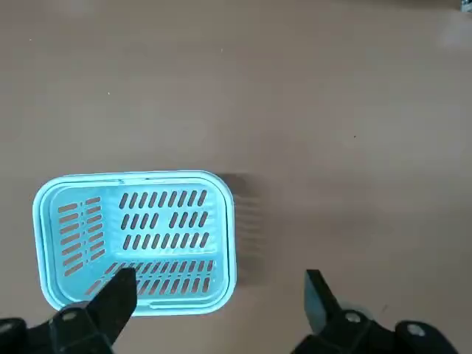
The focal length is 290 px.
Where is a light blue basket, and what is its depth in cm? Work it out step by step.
Location: (228, 222)
Edge pixels: (36, 247), (234, 241)
Size in pixels = √((234 - 36)² + (247 - 241)²) = 198 px
Physical size ≈ 32.3 cm
Distance from the camera = focal length · physical size / size in pixels = 290 · 32.3 / 198 = 47.3 cm
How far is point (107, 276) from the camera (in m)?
0.562
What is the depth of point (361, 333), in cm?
8.7
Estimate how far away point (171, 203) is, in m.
0.630
